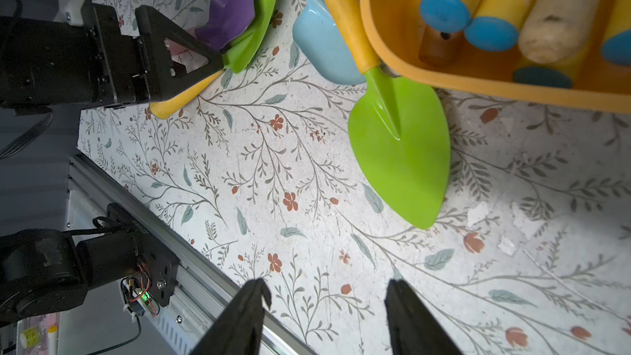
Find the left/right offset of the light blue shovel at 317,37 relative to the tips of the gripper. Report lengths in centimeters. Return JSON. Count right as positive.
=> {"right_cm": -1.1}
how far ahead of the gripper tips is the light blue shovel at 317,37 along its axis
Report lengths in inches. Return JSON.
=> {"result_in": 7.1}
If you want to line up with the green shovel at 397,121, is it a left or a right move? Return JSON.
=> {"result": "right"}
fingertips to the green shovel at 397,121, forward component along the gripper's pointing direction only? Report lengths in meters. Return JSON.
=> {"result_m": 0.120}
